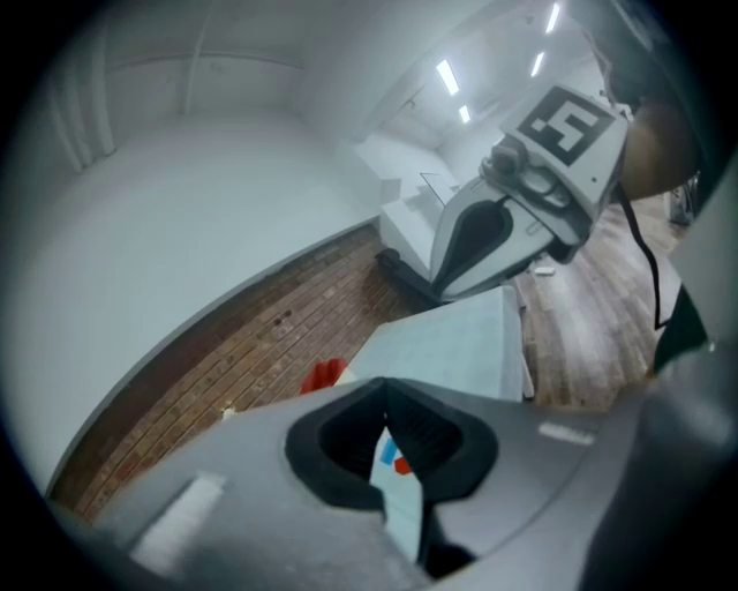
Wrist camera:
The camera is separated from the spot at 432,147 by 387.5 cm.
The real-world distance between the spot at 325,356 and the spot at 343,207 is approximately 101.7 cm.
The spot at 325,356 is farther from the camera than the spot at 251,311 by 15.7 cm.
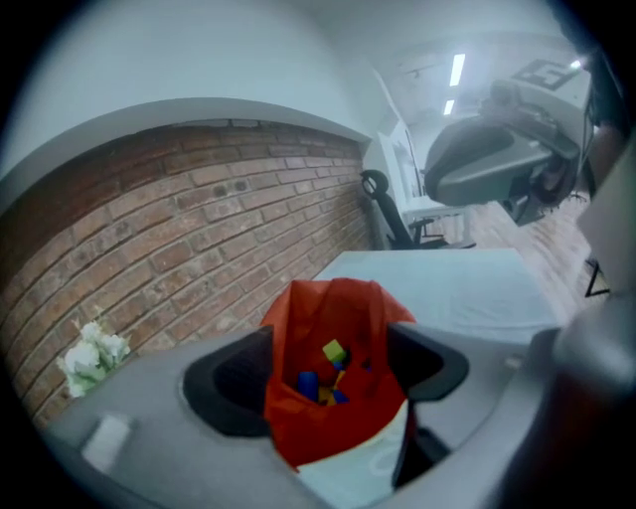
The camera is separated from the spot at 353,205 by 96.8 cm.
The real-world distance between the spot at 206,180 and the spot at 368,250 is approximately 105.3 cm.
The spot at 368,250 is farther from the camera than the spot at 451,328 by 87.9 cm.
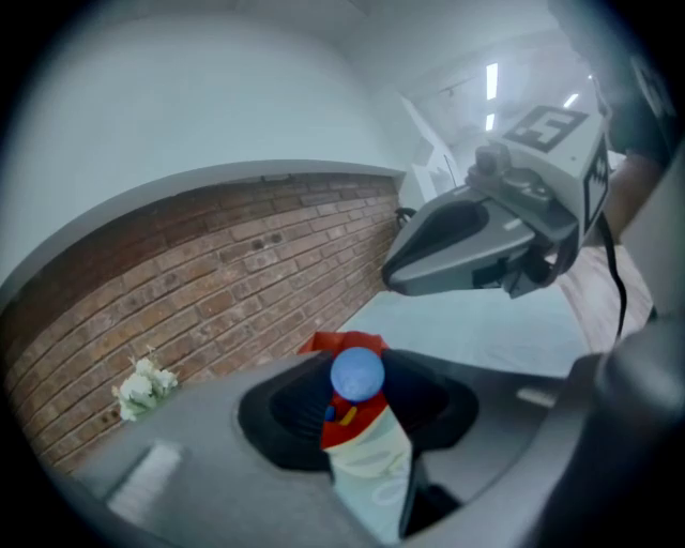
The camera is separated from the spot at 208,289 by 38.5 cm.
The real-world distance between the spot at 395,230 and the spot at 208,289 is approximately 109.1 cm.
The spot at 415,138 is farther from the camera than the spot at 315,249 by 26.6 cm.
